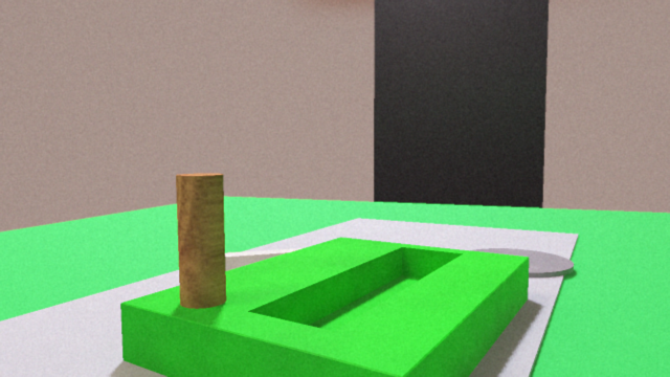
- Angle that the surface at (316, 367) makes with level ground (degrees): 90
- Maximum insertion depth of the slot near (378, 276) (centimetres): 2.1
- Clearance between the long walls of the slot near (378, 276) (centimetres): 4.4
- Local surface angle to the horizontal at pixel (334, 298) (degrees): 90
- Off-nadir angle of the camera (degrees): 85
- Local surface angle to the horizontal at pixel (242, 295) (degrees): 0
